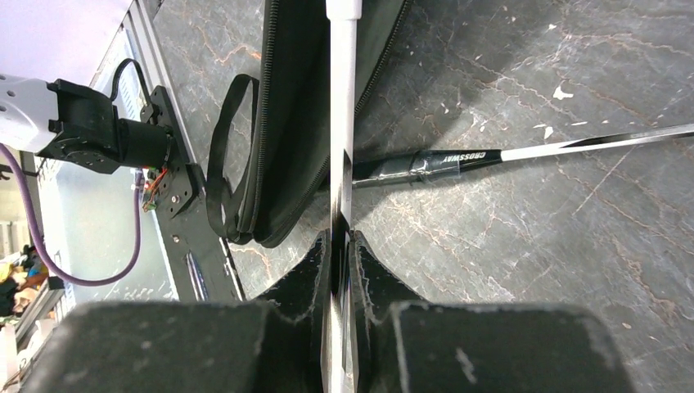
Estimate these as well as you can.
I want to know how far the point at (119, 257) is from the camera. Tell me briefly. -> It's 22.9 inches away.
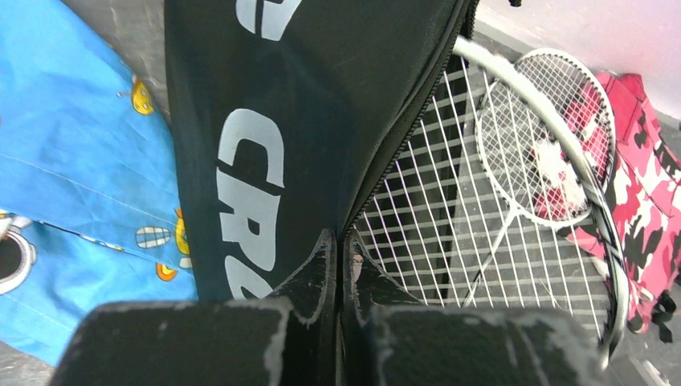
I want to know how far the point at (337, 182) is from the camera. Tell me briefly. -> It's 5.7 inches away.
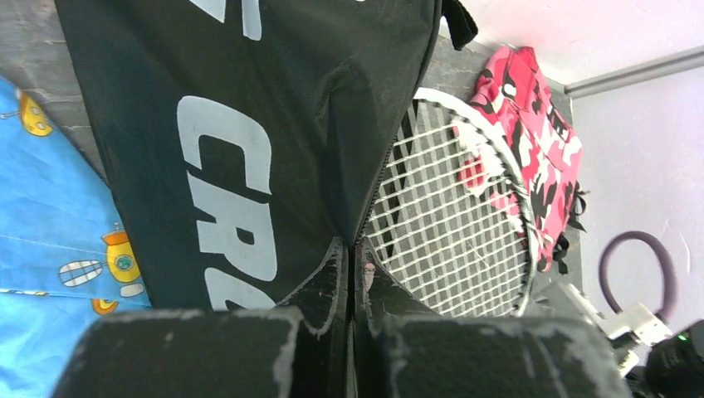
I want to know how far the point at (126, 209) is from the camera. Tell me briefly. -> It's 9.3 inches away.
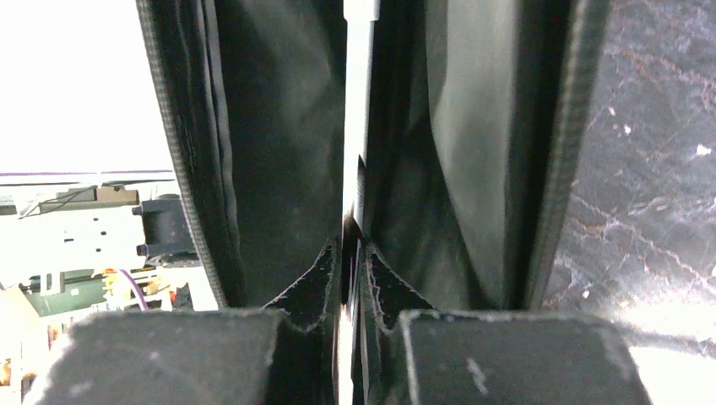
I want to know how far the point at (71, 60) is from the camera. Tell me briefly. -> It's 21.2 inches away.
